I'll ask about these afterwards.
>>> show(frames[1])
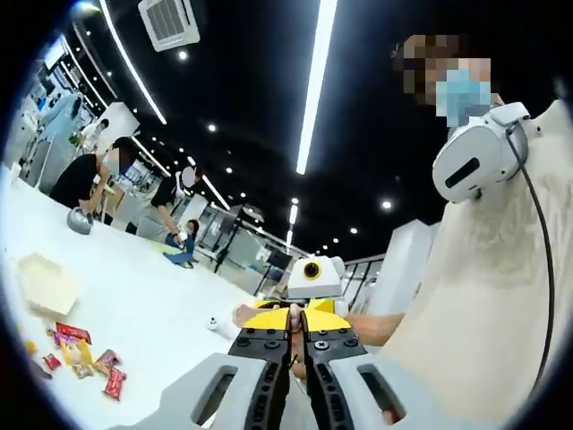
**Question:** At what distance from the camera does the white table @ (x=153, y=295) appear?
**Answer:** roughly 57 centimetres

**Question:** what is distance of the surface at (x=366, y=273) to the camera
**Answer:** roughly 465 centimetres

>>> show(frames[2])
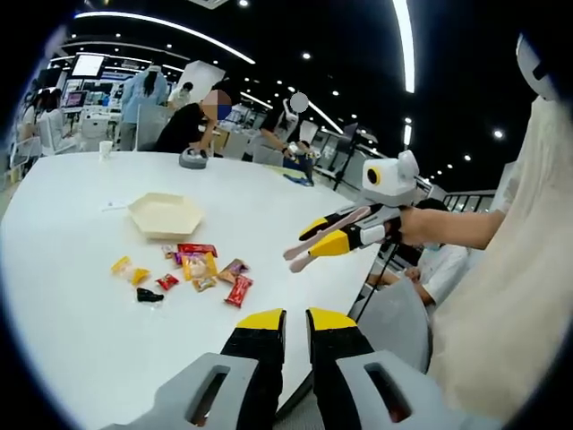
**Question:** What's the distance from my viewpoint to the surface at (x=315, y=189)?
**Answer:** roughly 160 centimetres

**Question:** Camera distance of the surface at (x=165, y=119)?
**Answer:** roughly 111 centimetres

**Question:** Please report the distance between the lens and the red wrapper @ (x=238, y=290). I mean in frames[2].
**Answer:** roughly 34 centimetres

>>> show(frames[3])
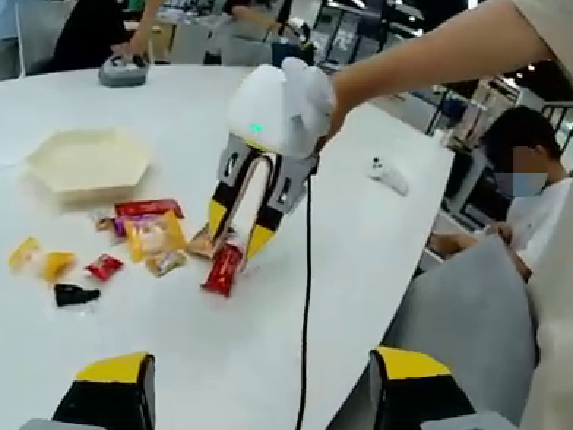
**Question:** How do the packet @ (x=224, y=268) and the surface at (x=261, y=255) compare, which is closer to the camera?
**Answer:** the packet @ (x=224, y=268)

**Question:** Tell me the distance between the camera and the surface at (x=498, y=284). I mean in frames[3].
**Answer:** roughly 32 centimetres

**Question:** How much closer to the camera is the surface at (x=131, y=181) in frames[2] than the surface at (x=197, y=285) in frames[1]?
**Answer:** 60 centimetres

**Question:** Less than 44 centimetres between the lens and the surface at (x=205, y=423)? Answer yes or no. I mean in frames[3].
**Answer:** yes

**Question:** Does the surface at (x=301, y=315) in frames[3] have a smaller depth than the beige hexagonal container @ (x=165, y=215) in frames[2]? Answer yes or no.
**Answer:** yes

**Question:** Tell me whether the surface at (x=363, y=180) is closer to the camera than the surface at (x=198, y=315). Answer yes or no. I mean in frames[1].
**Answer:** no

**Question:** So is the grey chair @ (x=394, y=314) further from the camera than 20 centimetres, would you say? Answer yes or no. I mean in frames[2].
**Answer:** yes

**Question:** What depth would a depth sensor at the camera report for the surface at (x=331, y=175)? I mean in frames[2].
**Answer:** roughly 219 centimetres

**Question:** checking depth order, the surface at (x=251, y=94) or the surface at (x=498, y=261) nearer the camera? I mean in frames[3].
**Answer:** the surface at (x=251, y=94)

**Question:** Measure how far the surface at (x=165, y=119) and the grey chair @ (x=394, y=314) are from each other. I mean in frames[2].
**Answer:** roughly 177 centimetres

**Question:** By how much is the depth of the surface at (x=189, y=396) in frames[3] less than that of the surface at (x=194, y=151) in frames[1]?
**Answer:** 396 centimetres

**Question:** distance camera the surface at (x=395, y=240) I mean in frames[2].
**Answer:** roughly 26 centimetres

